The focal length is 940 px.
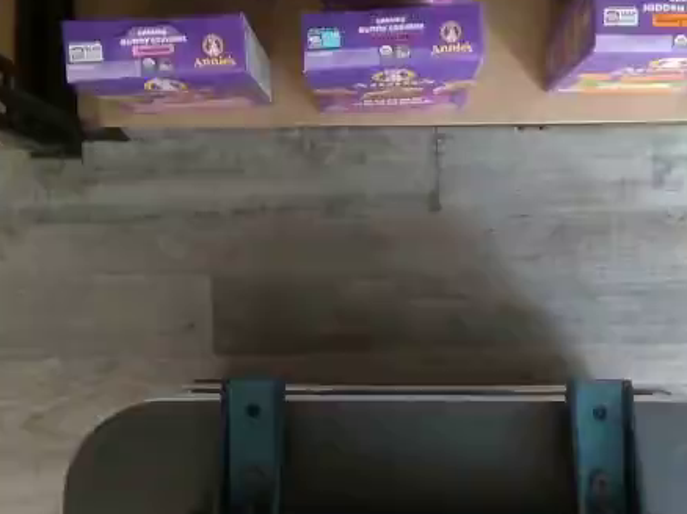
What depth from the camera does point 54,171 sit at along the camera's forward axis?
1.005m

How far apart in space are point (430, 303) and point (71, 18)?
1.491 ft

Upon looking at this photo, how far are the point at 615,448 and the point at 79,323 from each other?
0.597 meters

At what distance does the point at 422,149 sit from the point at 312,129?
0.117m

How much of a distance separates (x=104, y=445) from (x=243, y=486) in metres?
0.108

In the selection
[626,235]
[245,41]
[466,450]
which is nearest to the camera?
[466,450]

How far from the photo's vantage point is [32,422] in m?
1.005

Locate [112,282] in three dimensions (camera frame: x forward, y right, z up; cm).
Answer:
(100.2, -24.4, -2.7)

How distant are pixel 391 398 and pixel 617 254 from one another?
41.2cm

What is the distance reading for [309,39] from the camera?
0.716 m

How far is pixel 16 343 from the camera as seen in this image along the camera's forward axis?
3.303 ft

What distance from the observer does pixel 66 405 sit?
1.004 m

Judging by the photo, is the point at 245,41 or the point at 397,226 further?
the point at 397,226

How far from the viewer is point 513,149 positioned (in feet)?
3.225

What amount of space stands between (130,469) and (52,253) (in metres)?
0.405

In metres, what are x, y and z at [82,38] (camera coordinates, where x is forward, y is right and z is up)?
(0.717, -0.196, 0.164)

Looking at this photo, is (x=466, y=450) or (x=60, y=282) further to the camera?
(x=60, y=282)

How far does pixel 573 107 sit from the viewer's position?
2.968ft

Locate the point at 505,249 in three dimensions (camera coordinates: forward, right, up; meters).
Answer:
(0.983, 0.170, 0.007)

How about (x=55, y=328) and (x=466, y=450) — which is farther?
(x=55, y=328)

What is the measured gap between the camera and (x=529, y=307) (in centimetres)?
98.1

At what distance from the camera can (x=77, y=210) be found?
1.004 m

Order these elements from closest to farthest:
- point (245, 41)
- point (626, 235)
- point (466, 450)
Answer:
1. point (466, 450)
2. point (245, 41)
3. point (626, 235)
